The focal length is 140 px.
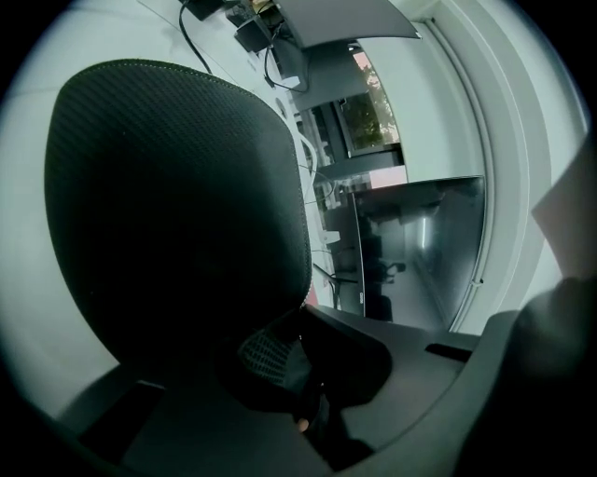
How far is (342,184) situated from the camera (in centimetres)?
72.9

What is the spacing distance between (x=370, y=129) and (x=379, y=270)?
28.49 inches

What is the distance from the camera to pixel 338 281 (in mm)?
493

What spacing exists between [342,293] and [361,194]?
1.304 feet

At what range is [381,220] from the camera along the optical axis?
0.306 metres

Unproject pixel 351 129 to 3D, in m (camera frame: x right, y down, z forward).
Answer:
(0.282, -0.572, 0.629)

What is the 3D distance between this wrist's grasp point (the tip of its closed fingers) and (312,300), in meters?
0.223

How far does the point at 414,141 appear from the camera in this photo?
49.6 cm

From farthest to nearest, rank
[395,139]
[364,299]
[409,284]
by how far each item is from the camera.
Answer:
[395,139] → [364,299] → [409,284]

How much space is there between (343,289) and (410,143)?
0.751 m

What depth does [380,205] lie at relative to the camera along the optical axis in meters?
0.296

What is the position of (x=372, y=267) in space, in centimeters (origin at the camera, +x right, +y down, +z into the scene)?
(20.2, 8.6, 35.6)

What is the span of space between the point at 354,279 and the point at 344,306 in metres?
0.181

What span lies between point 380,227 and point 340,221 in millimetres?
164

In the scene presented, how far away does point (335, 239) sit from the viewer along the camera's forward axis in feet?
1.597

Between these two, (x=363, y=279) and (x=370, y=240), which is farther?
(x=363, y=279)

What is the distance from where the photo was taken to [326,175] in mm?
729

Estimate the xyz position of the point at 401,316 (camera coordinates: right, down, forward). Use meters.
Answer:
(0.345, 0.269, 0.377)

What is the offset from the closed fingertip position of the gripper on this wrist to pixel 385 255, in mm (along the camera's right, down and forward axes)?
(217, -3, 222)

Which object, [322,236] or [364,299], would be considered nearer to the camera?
[364,299]

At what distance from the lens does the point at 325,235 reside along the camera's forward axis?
491 millimetres

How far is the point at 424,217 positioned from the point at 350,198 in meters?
0.186

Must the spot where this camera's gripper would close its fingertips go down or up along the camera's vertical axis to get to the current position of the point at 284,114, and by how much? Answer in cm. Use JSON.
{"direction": "up", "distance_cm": 39.1}

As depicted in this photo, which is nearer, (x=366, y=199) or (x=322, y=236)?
(x=366, y=199)

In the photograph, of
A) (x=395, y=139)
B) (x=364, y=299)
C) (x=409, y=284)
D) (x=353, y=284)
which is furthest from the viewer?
(x=395, y=139)

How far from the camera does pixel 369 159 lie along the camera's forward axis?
0.635 metres
